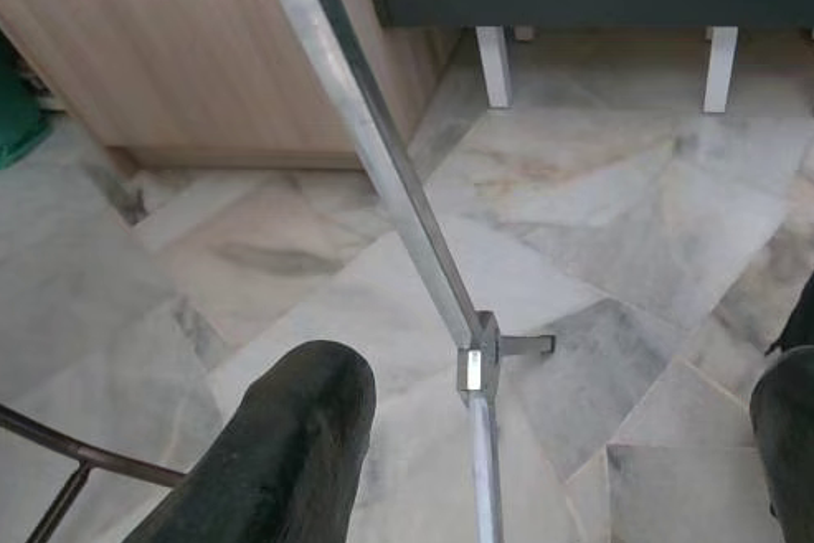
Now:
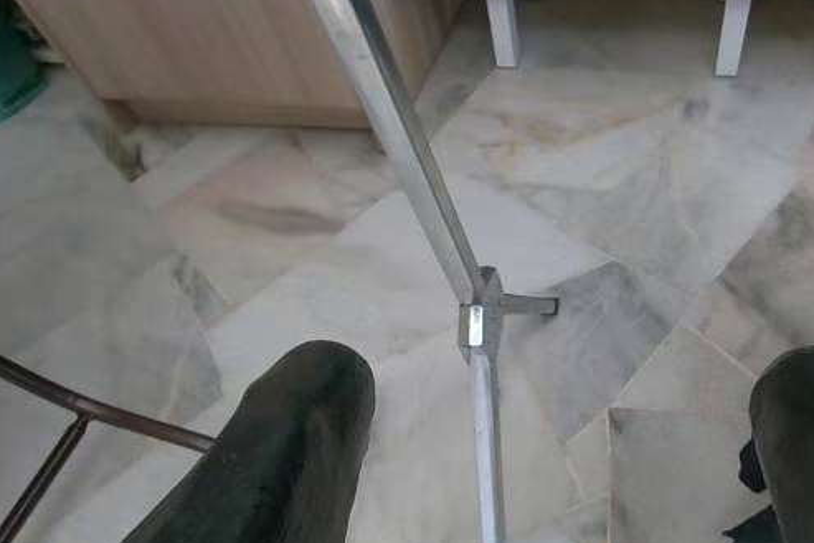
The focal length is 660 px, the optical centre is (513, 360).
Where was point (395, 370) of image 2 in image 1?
[395, 409]
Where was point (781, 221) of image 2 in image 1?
[772, 256]
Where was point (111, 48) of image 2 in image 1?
[113, 98]
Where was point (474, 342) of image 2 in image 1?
[473, 386]
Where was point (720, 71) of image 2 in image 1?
[708, 109]
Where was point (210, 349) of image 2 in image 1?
[211, 391]
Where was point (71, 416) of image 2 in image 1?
[74, 464]
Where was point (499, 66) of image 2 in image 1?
[492, 107]
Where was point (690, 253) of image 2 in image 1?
[684, 288]
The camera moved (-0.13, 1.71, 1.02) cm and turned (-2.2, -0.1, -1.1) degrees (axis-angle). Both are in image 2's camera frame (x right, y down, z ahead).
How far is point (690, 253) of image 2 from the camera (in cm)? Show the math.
Match in image 1: (684, 288)
Lens distortion: small
Without the rotation = (684, 288) rotated by (2.2, 0.1, 1.1) degrees = (688, 266)
Disparity in y = 266 - 253 = 13 px
Pixels from centre = 266 - 360 = -94 px
Depth = (focal length * move down - pixels from centre * move ahead) / disparity = (660 * 1.71 - (-94) * 1.02) / 13 = (1128.6 - (-95.88)) / 13 = 1224.48 / 13 = 94.2 cm
